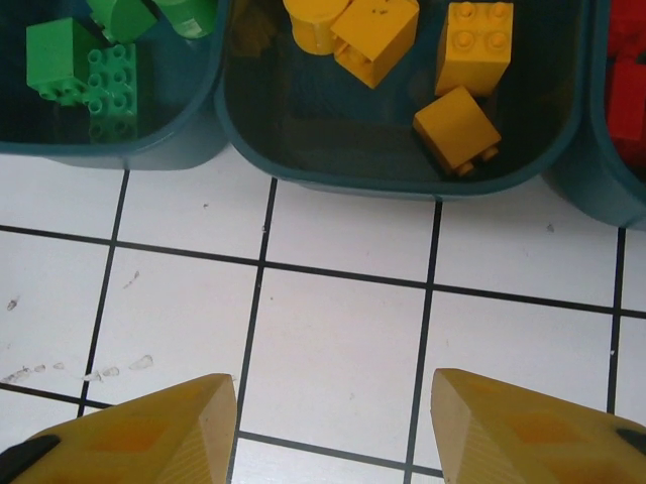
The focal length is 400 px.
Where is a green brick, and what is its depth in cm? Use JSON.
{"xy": [59, 44], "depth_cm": 23.5}
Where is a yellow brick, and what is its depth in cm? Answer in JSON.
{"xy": [451, 125], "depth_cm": 21.8}
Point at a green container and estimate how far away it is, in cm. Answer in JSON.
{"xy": [324, 131], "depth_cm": 24.2}
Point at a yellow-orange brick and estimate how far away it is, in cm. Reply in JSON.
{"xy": [375, 30], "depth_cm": 21.2}
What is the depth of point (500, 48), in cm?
19.3
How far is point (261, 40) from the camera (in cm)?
22.7
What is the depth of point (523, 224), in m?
0.225
